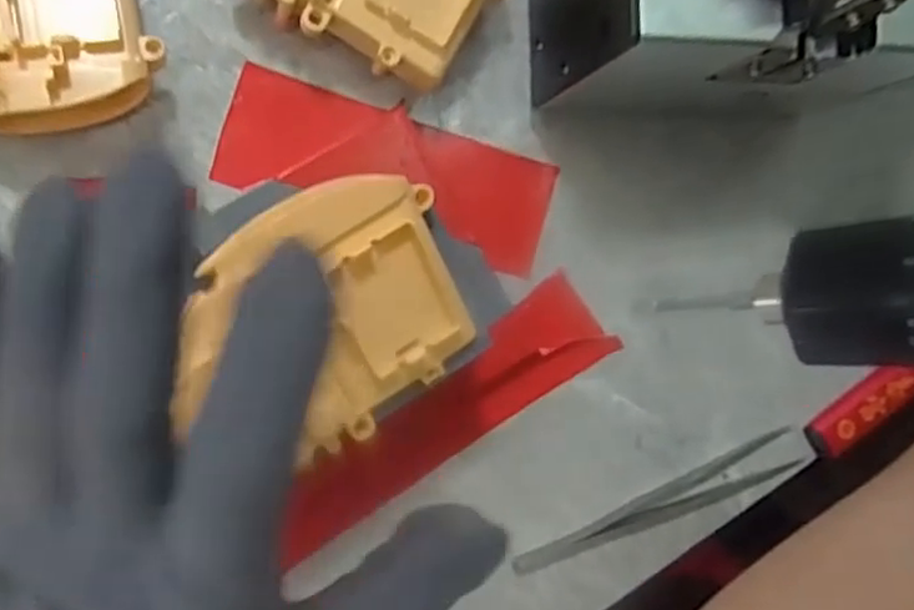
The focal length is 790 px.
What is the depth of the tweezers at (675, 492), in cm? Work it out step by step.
Edge pixels: (514, 569), (791, 432)
Actual size across the line of sight ≈ 13.0 cm
Apparent size = √((791 - 514)² + (569 - 432)²) = 309 px
Distance from the camera = focal length × actual size / apparent size = 790 × 13.0 / 309 = 33.2 cm
